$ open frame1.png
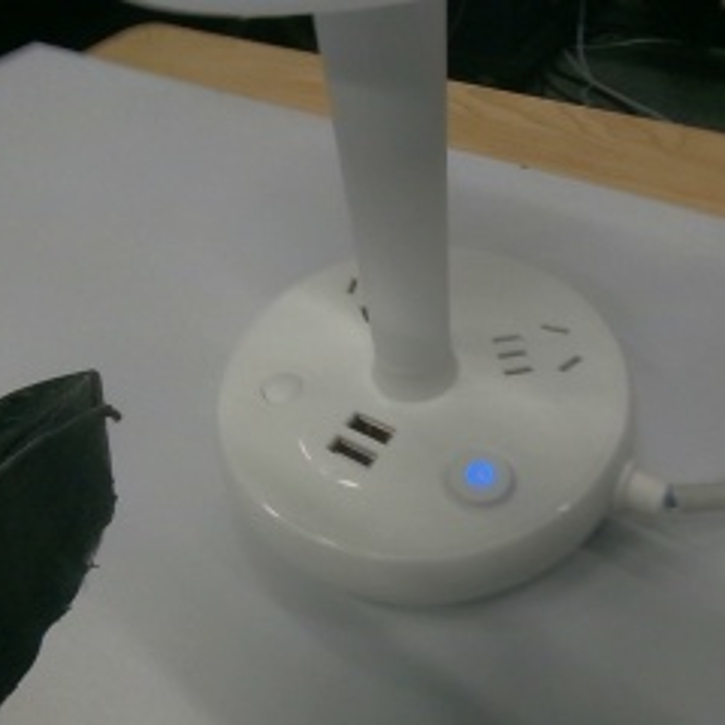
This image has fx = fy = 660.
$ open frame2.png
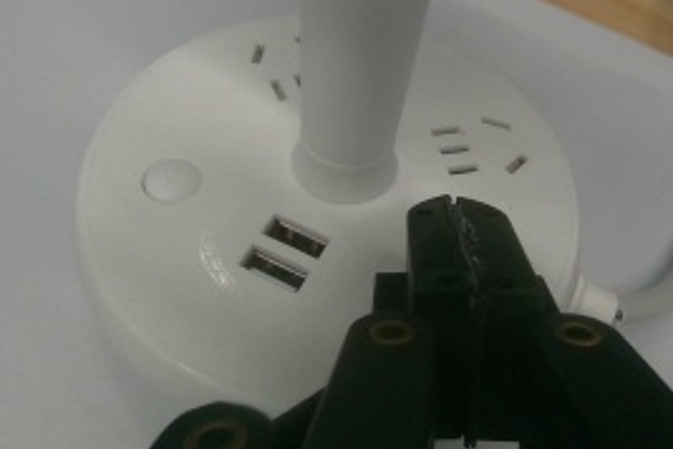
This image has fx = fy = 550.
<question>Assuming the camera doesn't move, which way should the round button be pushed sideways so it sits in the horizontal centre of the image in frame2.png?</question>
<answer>Right</answer>
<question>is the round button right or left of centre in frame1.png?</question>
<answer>Right</answer>
